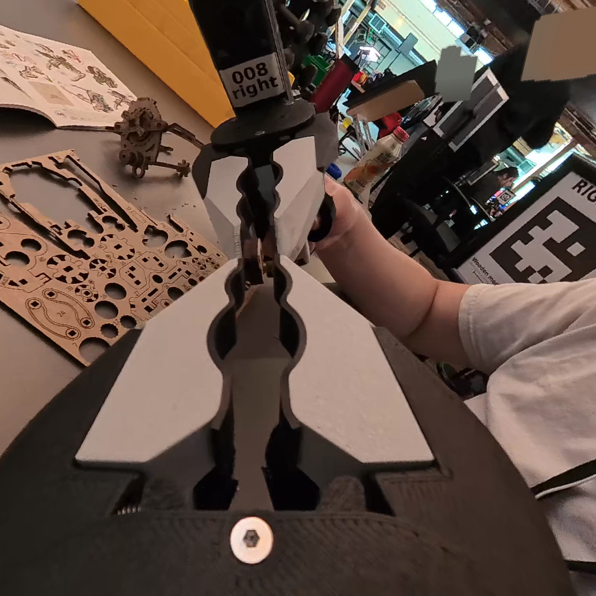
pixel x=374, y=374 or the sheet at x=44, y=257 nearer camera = pixel x=374, y=374
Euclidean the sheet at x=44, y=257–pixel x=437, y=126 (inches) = 77.5
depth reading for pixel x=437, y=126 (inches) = 70.6
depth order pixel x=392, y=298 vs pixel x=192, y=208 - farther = pixel x=392, y=298
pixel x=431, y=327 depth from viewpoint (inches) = 17.6
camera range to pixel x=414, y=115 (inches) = 124.5
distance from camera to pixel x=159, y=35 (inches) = 18.4
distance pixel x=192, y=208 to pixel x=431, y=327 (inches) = 12.1
